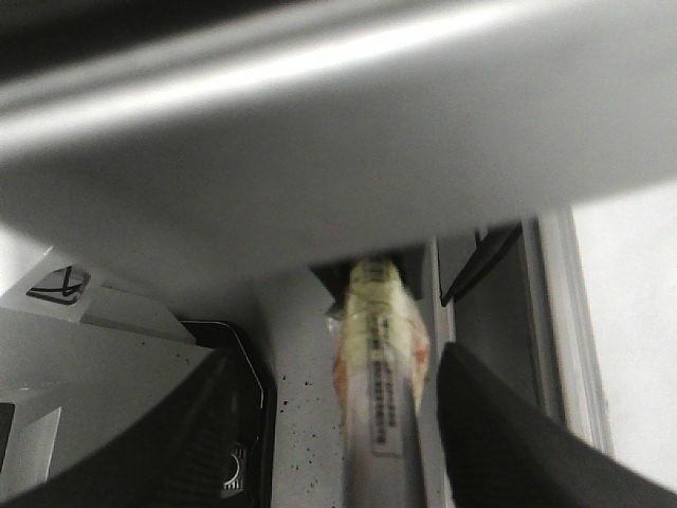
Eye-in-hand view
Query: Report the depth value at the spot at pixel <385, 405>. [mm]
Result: 103 mm
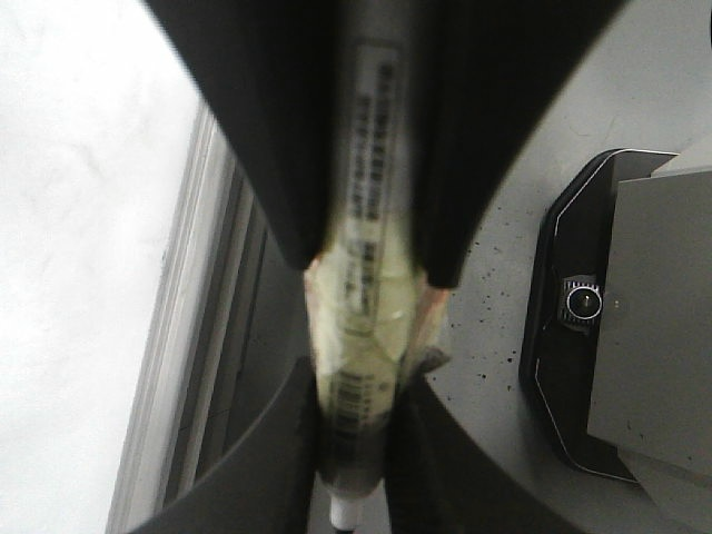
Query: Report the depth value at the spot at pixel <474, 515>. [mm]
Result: 64 mm
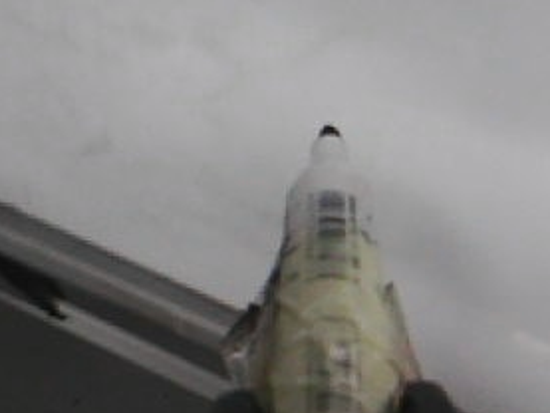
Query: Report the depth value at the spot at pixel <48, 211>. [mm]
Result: 337 mm
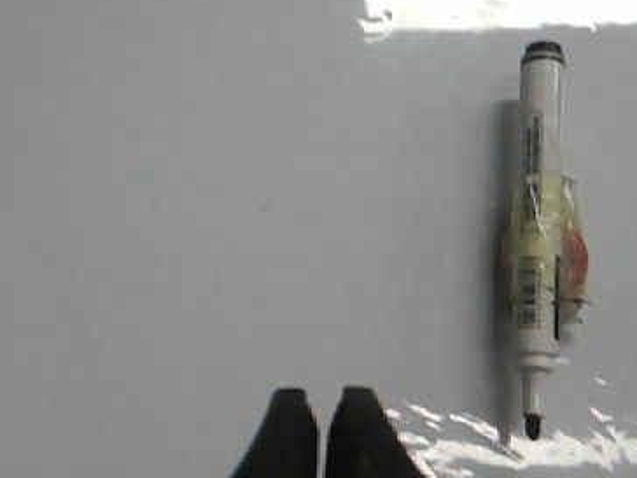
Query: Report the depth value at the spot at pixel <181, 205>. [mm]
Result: 306 mm
